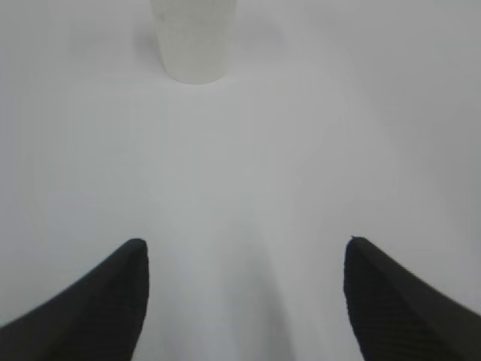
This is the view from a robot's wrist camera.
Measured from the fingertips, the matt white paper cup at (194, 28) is 18.4 cm away.
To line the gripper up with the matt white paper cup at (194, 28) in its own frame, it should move 3.5 cm to the left and 7.1 cm up.
